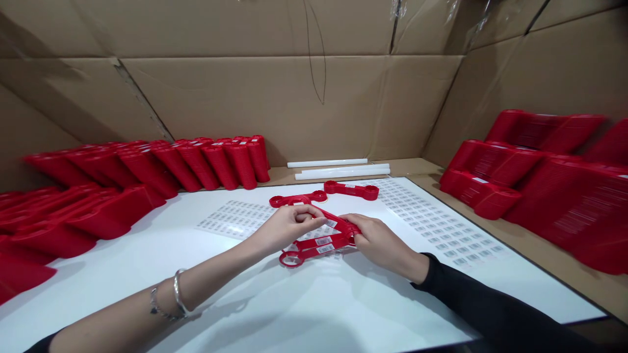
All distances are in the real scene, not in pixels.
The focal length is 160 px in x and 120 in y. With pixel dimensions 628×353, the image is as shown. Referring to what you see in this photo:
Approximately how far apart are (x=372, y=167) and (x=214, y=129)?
0.58m

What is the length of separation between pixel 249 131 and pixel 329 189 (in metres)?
0.39

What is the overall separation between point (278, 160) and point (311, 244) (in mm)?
460

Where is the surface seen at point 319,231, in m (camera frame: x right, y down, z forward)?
(0.001, 0.156, 0.324)

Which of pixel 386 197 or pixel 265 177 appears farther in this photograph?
pixel 265 177

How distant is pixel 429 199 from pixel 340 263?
31.6 cm

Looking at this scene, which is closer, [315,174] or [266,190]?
[266,190]

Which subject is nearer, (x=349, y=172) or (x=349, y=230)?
(x=349, y=230)

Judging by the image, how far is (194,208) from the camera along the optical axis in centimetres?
40.9

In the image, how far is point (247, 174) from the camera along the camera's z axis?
1.543 ft

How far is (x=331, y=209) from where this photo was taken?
39.1 centimetres

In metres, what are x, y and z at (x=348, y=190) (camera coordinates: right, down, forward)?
(0.080, 0.059, 0.440)

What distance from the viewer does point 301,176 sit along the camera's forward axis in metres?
0.53

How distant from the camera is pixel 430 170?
1.901 ft

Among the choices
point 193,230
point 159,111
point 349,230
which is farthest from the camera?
point 159,111

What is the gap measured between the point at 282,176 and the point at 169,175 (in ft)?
1.06

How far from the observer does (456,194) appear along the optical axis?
0.41 m

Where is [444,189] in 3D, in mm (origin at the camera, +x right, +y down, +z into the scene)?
(350, 54, 442)

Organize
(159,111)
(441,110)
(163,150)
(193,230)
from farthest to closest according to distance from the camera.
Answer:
(441,110), (159,111), (163,150), (193,230)

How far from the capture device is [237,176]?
0.48 metres

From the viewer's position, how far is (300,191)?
46.0 cm

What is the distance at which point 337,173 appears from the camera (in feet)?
1.77

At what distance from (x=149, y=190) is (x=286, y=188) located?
353mm
